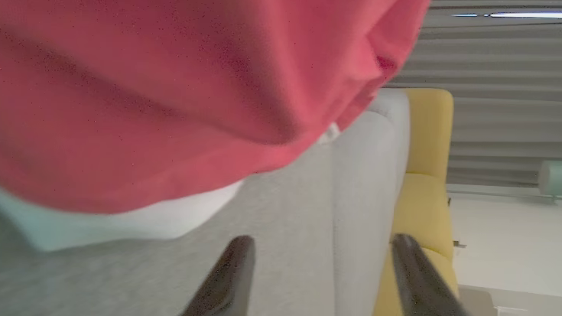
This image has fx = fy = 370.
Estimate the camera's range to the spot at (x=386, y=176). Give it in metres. Estimated at 1.173m.
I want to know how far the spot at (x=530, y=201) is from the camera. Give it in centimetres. It's about 295.6cm away.
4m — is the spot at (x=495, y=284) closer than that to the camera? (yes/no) yes
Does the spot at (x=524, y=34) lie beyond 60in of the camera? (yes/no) yes
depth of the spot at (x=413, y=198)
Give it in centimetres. I'd say 223.9cm.
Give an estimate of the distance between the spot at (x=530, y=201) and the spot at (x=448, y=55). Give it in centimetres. 146.8cm or so.
